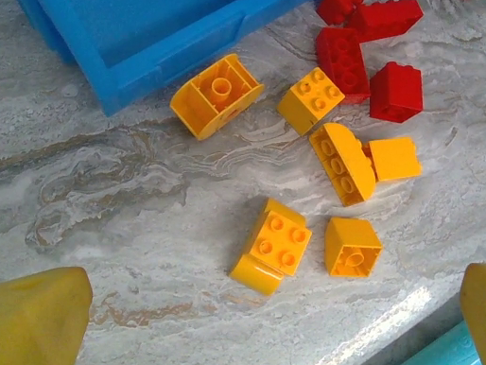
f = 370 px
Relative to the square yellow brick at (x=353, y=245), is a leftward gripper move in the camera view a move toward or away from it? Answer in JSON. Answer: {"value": "away from"}
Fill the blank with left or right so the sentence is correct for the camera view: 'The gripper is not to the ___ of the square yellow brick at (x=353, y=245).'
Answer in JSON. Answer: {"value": "right"}
